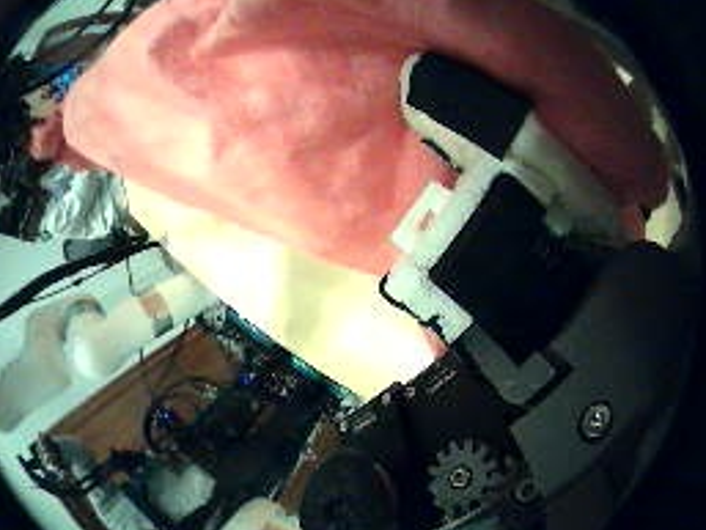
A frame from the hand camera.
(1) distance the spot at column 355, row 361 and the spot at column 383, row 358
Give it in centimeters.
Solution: Around 4.0 centimetres.
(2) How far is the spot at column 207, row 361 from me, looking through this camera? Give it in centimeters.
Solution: Around 129.2 centimetres.
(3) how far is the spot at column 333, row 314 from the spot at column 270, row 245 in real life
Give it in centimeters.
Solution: Around 11.4 centimetres.
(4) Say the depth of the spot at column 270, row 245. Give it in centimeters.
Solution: Around 23.8 centimetres.
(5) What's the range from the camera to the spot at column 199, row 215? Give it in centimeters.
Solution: Around 26.5 centimetres.
